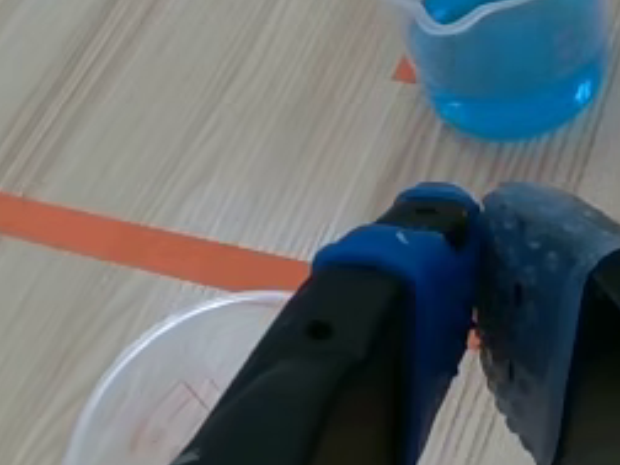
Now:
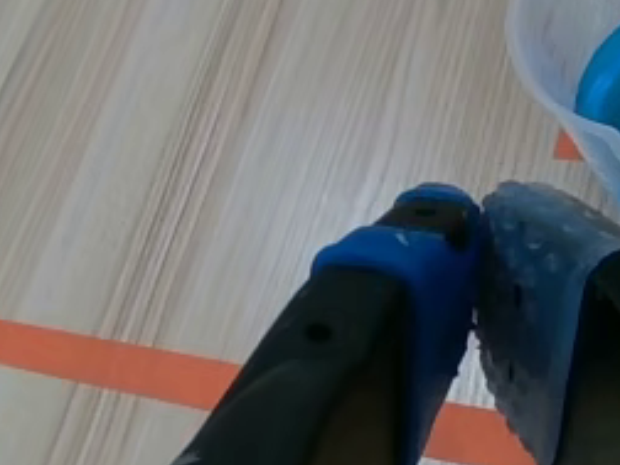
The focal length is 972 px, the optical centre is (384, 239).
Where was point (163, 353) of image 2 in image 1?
[32, 201]
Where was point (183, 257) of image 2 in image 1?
[64, 129]
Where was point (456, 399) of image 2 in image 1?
[274, 251]
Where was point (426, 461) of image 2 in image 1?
[240, 295]
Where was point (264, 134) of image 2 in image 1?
[156, 40]
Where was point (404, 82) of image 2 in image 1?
[283, 13]
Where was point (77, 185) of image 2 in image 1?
out of view
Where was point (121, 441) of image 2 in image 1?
out of view
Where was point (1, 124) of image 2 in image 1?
out of view
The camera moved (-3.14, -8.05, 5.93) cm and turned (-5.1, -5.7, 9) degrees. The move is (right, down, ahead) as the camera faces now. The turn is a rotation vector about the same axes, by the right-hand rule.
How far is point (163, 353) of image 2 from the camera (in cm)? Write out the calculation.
In image 1: (32, 201)
Lens distortion: small
Without the rotation = (32, 201) rotated by (5.1, 5.7, -9) degrees = (128, 163)
Disparity in y = 163 - 353 = -190 px
Pixels from centre = 163 - 239 = -76 px
Depth = (focal length · move down - pixels from centre · move ahead) / disparity = (972 · (-8.05) - (-76) · 5.93) / (-190) = (-7824.6 - (-450.68)) / (-190) = -7373.92 / (-190) = 38.8 cm
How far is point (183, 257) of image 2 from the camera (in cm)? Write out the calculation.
In image 1: (64, 129)
Lens distortion: small
Without the rotation = (64, 129) rotated by (5.1, 5.7, -9) degrees = (145, 88)
Disparity in y = 88 - 257 = -169 px
Pixels from centre = 88 - 239 = -151 px
Depth = (focal length · move down - pixels from centre · move ahead) / disparity = (972 · (-8.05) - (-151) · 5.93) / (-169) = (-7824.6 - (-895.43)) / (-169) = -6929.17 / (-169) = 41.0 cm
